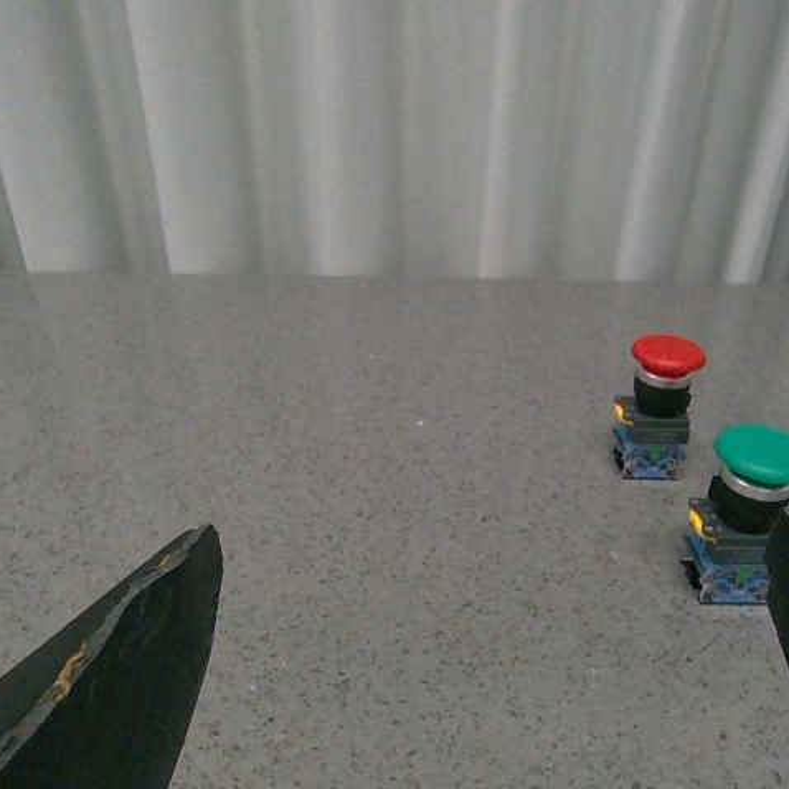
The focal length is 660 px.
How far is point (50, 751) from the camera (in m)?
0.061
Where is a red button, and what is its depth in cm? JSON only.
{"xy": [666, 355], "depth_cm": 34.2}
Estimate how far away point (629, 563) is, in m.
0.316
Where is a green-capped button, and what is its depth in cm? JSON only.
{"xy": [761, 454], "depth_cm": 26.4}
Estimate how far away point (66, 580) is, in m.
0.304
